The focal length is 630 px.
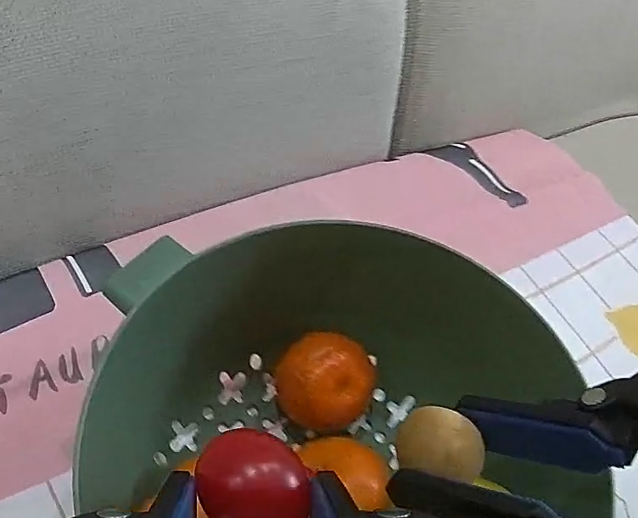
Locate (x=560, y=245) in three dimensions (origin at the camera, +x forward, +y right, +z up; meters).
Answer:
(0.394, 0.157, 0.012)

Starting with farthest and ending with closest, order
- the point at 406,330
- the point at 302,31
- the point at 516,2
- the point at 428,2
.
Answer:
the point at 516,2 > the point at 428,2 > the point at 302,31 > the point at 406,330

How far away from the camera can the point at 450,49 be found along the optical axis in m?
0.421

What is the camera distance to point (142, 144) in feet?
1.060

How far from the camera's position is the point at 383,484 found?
0.755ft

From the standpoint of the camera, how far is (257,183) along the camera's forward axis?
38.1 cm

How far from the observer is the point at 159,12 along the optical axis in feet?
0.967

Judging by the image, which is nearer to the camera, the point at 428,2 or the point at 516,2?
the point at 428,2

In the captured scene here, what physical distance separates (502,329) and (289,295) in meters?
0.090

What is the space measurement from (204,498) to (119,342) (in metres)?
0.078

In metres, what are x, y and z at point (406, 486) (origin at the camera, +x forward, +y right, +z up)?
(0.160, 0.024, -0.060)

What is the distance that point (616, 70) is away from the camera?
554 mm

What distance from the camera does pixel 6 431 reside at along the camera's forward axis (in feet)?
0.796

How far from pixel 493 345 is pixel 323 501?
0.160m

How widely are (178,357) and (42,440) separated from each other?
0.073 metres

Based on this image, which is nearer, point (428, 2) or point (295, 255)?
point (295, 255)

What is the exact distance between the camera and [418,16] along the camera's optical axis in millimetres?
396

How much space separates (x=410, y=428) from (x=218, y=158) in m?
0.225

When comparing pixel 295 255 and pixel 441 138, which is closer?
pixel 295 255

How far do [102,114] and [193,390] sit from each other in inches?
5.76

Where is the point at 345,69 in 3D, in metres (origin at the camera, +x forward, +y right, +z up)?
(0.380, 0.018, 0.117)

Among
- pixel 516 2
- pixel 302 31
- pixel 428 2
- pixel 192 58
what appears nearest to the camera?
pixel 192 58

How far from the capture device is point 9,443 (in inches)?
9.42
